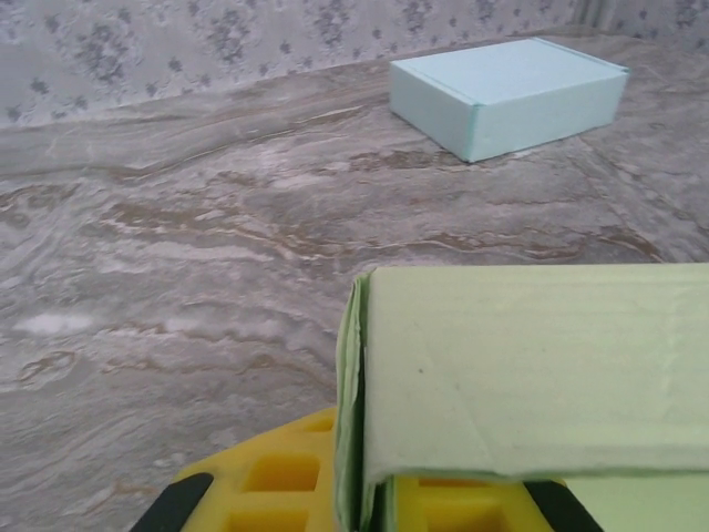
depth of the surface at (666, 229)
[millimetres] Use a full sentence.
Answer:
The camera sees the surface at (666, 229) at a depth of 247 millimetres.
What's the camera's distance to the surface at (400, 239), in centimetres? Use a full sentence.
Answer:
From where the picture was taken, the surface at (400, 239) is about 24.0 centimetres away.
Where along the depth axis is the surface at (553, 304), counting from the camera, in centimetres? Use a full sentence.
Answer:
The camera sees the surface at (553, 304) at a depth of 6.5 centimetres.
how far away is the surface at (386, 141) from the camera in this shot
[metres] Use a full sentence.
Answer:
The estimated depth of the surface at (386, 141) from the camera is 0.330 metres.
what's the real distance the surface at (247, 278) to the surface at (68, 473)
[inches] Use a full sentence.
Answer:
As the crow flies, the surface at (247, 278) to the surface at (68, 473) is 4.1 inches.
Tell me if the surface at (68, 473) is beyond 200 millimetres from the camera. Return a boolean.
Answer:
False
